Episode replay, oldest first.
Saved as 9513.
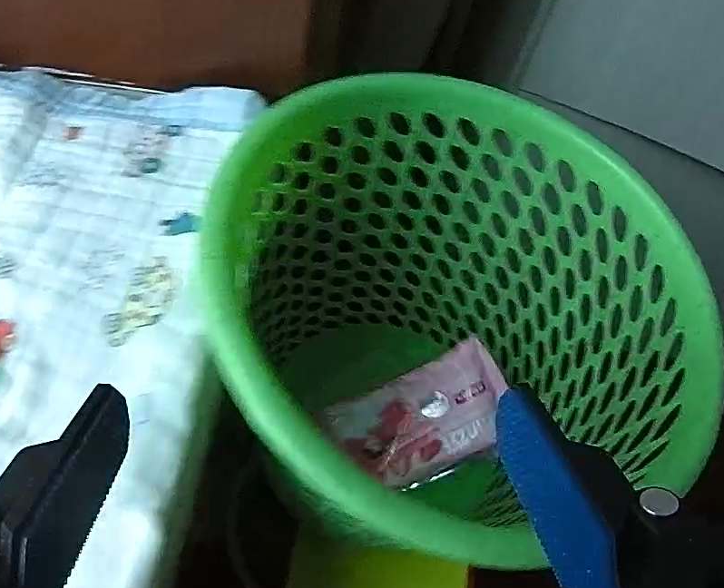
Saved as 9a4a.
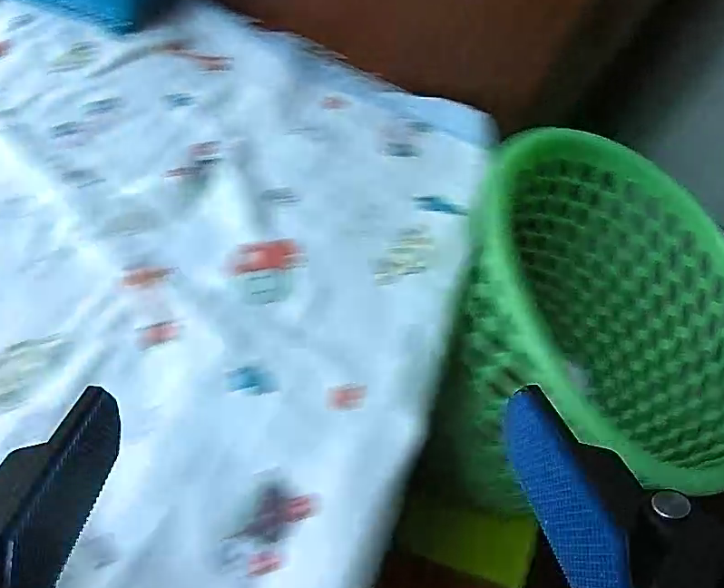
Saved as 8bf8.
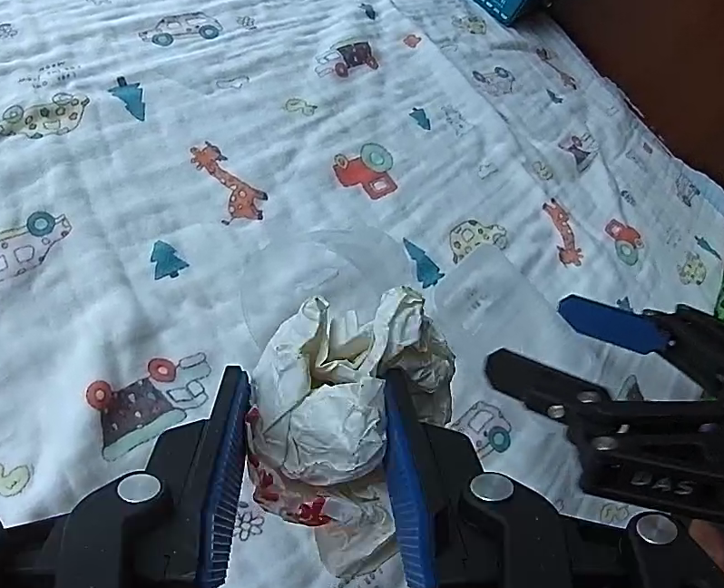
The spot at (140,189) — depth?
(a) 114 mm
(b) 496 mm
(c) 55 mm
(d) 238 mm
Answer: d
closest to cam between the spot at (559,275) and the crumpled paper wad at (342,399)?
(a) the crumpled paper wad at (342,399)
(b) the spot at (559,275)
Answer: a
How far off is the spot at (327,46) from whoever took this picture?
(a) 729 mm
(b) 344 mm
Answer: b
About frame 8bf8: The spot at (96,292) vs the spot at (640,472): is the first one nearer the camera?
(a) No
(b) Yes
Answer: a
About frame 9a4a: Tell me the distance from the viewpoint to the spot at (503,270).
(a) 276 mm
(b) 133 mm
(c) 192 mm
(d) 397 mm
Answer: a
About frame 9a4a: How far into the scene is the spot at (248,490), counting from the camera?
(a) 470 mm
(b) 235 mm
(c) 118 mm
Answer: b
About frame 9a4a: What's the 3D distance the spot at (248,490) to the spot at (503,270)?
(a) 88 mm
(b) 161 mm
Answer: b
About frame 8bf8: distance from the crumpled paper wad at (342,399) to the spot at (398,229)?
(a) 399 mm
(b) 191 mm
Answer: b
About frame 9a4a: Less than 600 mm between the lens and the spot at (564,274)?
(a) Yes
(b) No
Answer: a
